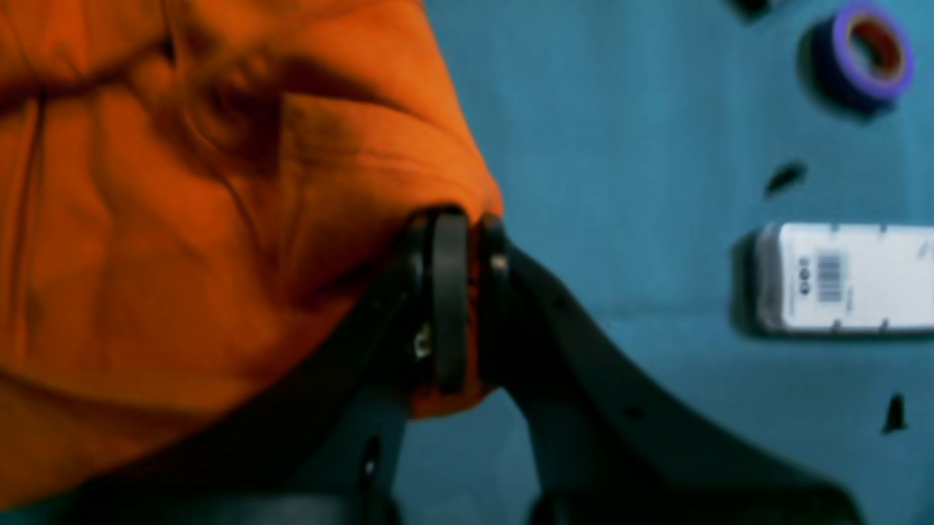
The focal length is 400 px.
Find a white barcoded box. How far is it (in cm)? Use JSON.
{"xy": [846, 276], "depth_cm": 17.1}
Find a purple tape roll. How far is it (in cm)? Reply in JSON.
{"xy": [865, 55], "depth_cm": 18.9}
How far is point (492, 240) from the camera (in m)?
0.09
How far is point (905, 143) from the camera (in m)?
0.19
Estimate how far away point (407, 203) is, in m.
0.11
